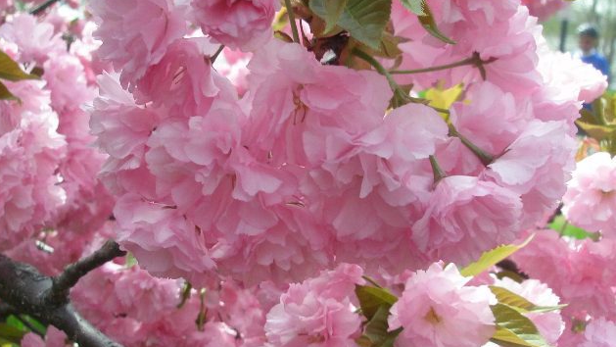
The z-distance from the camera to the cherry blossom cluster near (313, 149) is 41.8 cm.
The camera is separated from the small branch fork near (57, 305) by 70.2 cm.
Pixel (149, 90) has a depth from the camera of 42.9 cm.
Along the camera's viewing axis, pixel (370, 135) is 41.4 cm out.
In camera coordinates, pixel (159, 50) has a depth of 41.6 cm.
